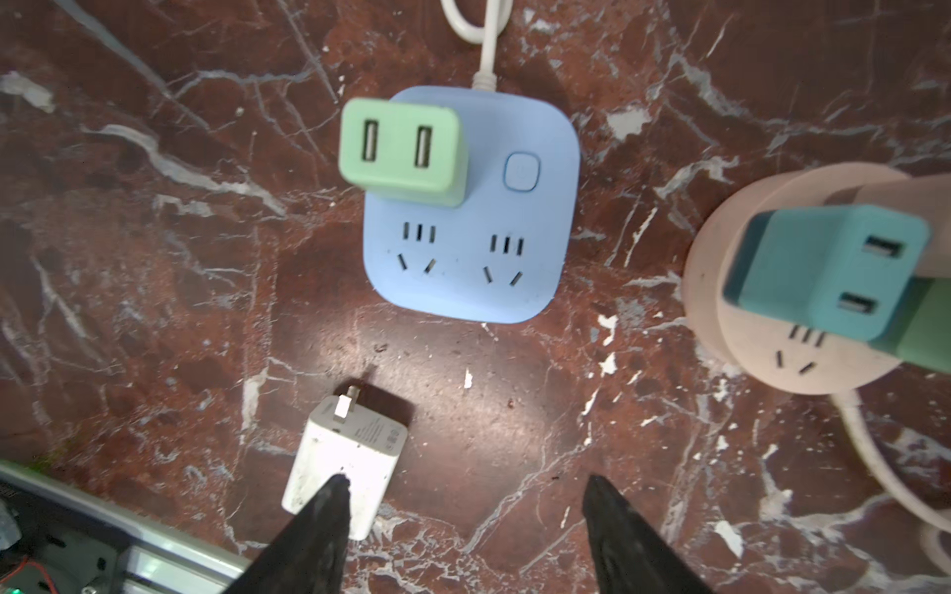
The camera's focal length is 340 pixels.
Printing this photo line by line beginning at the top, would the blue socket block located at column 823, row 265 start printing later than the boxy white plug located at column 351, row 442?
no
To set a cup at the far right of the pair in the image, next to which object should it go, the blue socket block located at column 823, row 265 or the boxy white plug?
the blue socket block
From the camera's angle, does the blue socket block located at column 823, row 265 head right if it's pushed at the boxy white plug?
no
Would the boxy white plug lead if the boxy white plug and the blue socket block located at column 823, row 265 got reeled in toward the camera together?
no
